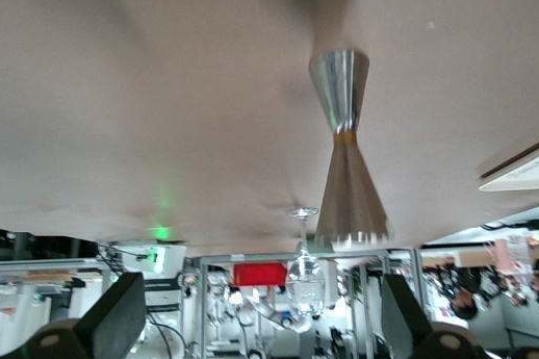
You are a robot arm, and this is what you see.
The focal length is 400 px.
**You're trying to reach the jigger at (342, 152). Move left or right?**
Right

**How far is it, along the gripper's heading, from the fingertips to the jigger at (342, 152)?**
0.085 m

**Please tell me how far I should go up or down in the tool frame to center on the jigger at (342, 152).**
Up: 0.050 m

